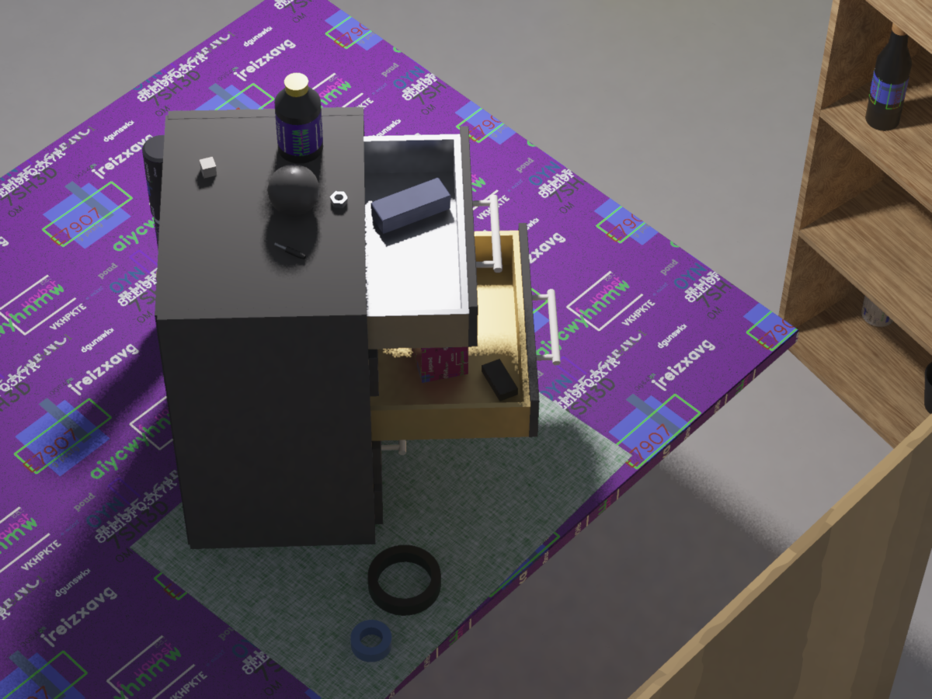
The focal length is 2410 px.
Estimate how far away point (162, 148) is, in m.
3.363
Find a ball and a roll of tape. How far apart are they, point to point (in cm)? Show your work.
Ball: pixel (293, 189), depth: about 307.1 cm
Roll of tape: pixel (404, 603), depth: about 333.2 cm
Offset in the image plane: about 57.1 cm
Depth offset = 333.2 - 307.1 = 26.1 cm
Straight-line distance = sqrt(offset in the image plane^2 + depth offset^2) = sqrt(57.1^2 + 26.1^2) = 62.8 cm
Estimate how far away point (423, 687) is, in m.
4.219
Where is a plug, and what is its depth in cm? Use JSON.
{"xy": [291, 251], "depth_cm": 307.4}
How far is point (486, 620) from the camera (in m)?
4.306
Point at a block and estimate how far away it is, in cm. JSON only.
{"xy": [208, 167], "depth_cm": 315.0}
